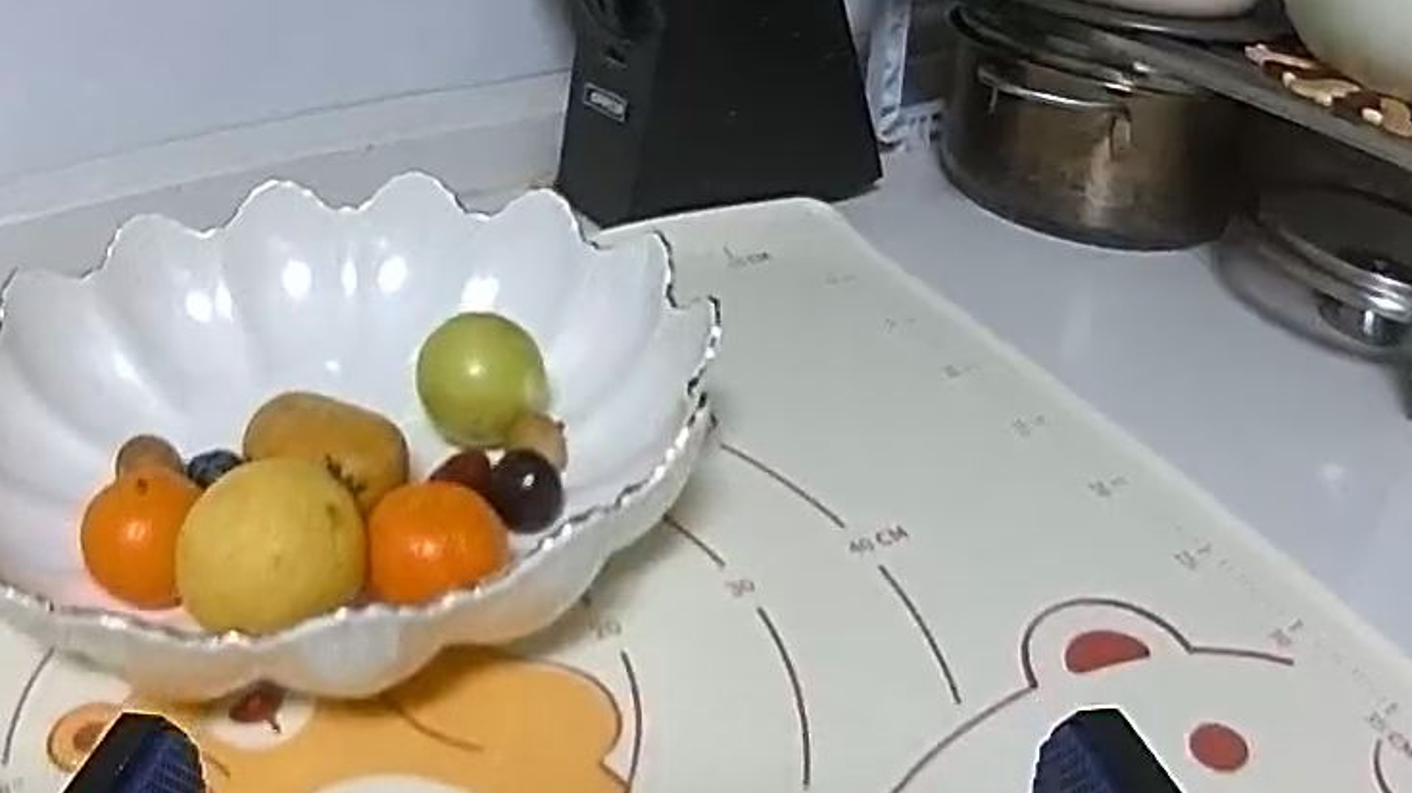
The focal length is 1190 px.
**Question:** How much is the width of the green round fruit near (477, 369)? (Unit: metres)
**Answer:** 0.047 m

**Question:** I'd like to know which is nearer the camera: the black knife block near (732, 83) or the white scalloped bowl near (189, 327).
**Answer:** the white scalloped bowl

